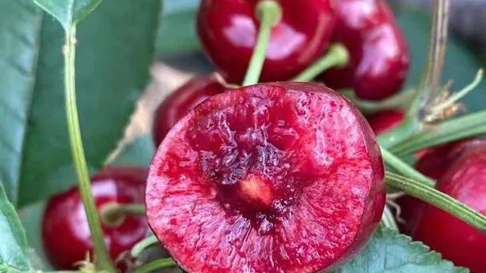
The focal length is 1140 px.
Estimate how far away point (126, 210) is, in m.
0.177
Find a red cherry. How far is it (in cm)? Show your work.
Location: (265, 186)
Edges: (149, 222), (379, 152)
Apparent size = sqrt((379 - 149)^2 + (222 - 152)^2) = 240 px
Actual size ≈ 2.7 cm
Distance from the camera = focal length * actual size / apparent size = 1140 * 2.7 / 240 = 12.8 cm
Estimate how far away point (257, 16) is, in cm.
17.0
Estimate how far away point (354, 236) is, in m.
0.127
